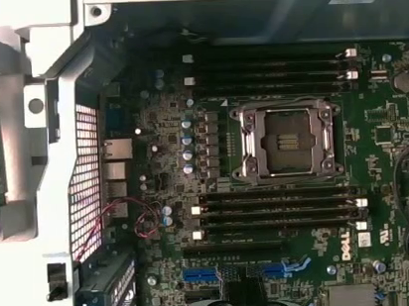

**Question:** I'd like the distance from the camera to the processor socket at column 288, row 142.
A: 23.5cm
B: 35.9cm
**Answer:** B

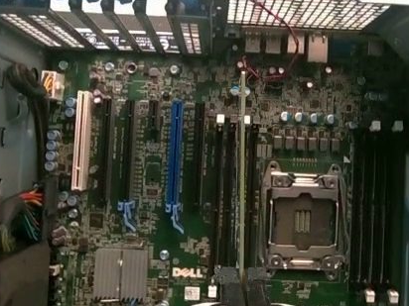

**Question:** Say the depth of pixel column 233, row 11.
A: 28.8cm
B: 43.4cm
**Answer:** A

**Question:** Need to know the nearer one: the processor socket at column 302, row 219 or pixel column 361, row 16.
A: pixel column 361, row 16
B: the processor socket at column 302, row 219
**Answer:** A

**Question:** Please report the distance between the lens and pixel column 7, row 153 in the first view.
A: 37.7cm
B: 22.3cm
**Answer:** A

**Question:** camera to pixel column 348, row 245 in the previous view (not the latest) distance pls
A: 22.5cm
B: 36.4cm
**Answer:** B

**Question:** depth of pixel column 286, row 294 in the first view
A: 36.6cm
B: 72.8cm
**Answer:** A

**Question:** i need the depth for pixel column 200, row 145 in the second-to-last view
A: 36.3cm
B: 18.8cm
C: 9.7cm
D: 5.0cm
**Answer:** A

